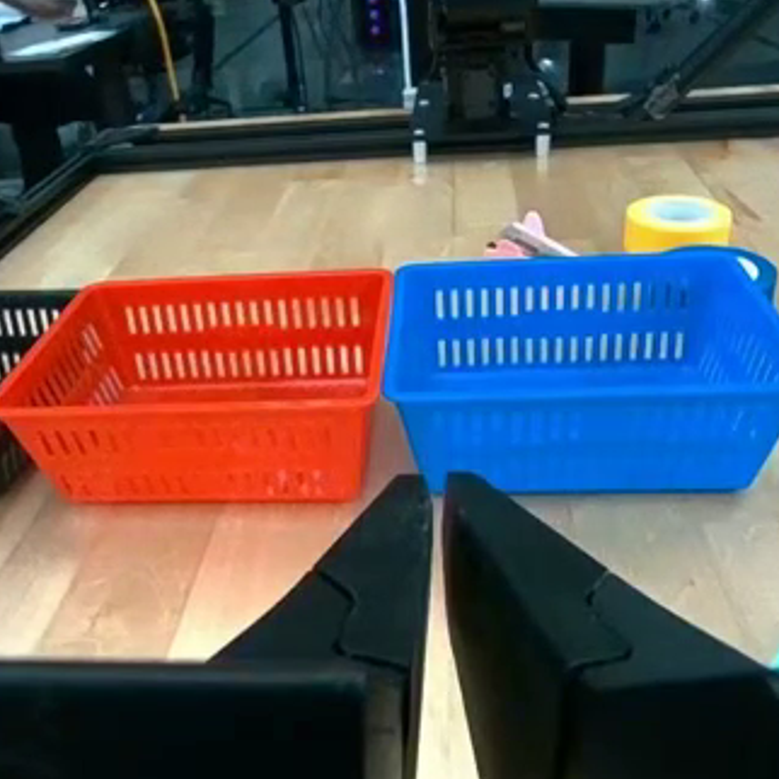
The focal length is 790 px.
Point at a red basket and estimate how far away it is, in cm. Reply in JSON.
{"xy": [187, 361], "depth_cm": 40.1}
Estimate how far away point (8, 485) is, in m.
0.347
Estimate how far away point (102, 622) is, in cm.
27.8
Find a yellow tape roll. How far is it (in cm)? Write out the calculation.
Location: (671, 221)
Edges: (627, 224), (731, 224)
Apparent span = 731 − 627 = 104 px
Actual span ≈ 5.5 cm
Distance = focal length × actual span / apparent span = 790 × 5.5 / 104 = 41.8 cm
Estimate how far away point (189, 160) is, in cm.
75.3
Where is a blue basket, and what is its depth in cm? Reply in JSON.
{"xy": [644, 400], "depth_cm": 27.6}
